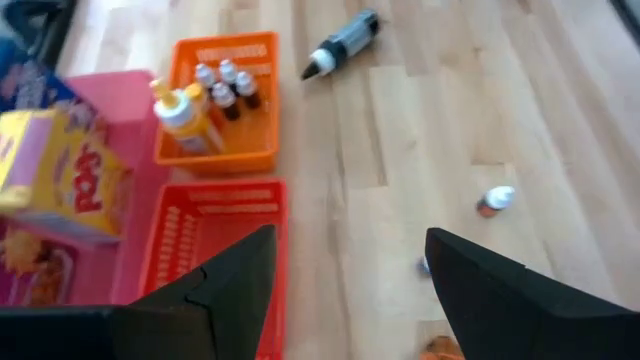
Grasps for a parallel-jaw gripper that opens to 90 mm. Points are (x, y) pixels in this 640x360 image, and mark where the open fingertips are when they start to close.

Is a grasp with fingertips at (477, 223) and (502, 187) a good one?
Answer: Yes

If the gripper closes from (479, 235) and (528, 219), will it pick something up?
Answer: No

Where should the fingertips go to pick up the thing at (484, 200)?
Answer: [[468, 215], [514, 198]]

